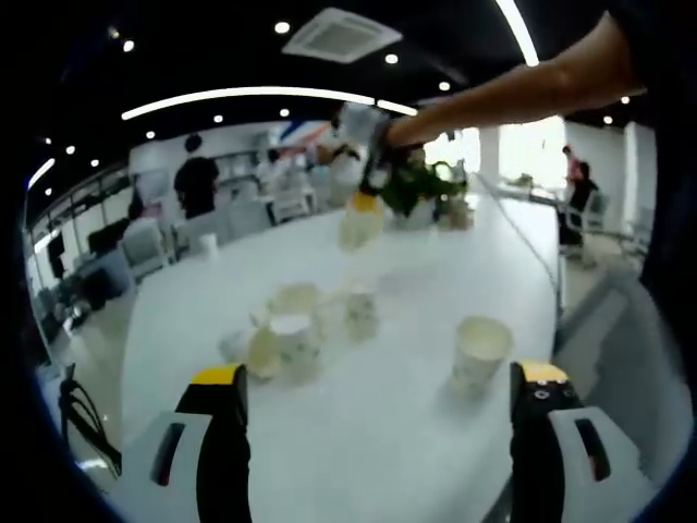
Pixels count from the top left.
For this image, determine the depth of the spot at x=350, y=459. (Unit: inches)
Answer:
7.3 inches or so.
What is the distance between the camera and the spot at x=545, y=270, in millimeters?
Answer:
Roughly 534 millimeters.
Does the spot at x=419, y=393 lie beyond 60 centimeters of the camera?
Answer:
no
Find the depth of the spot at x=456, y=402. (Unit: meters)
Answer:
Approximately 0.242 meters.
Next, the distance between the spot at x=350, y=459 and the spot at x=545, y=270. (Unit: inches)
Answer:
Approximately 26.0 inches.
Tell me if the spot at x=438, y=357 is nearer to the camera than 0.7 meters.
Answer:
yes
